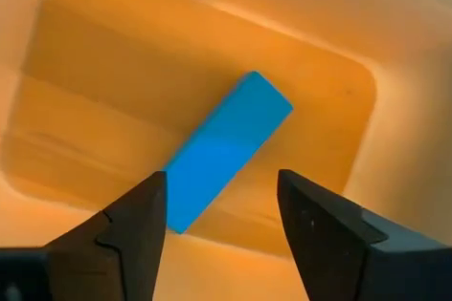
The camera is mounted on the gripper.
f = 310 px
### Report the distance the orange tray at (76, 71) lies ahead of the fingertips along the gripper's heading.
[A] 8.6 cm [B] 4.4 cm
[B]

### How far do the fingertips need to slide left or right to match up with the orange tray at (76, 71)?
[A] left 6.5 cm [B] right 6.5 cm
[A]

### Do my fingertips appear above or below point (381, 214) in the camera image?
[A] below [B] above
[B]

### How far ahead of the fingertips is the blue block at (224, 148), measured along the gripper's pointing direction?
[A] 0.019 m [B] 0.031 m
[B]

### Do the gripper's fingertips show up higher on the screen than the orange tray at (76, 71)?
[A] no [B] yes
[A]

